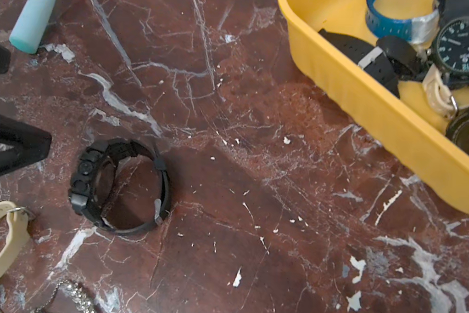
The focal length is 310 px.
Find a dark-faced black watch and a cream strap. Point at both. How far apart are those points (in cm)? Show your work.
Dark-faced black watch: at (92, 179), depth ≈ 22.8 cm
Cream strap: at (16, 215), depth ≈ 26.1 cm
Offset across the image ≈ 8.4 cm
Depth offset = 26.1 - 22.8 = 3.3 cm
Straight-line distance = √(offset across the image² + depth offset²) = √(8.4² + 3.3²) = 9.0 cm
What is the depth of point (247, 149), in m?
0.27
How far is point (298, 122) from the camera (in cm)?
26.8
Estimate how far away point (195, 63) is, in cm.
30.7
